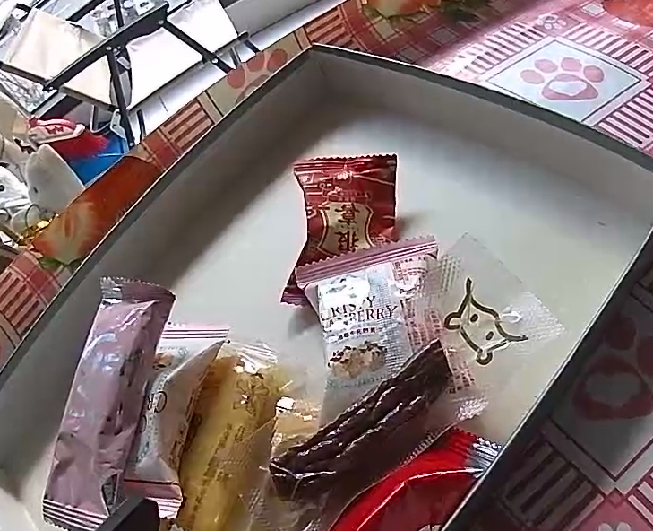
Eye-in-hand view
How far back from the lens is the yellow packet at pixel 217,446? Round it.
Around 7 in

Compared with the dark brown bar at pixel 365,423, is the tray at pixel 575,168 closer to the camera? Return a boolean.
False

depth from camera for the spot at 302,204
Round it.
Around 11 in

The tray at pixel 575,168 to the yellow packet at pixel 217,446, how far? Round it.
Around 7 in

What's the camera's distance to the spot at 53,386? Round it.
Around 10 in

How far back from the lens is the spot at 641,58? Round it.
Around 11 in

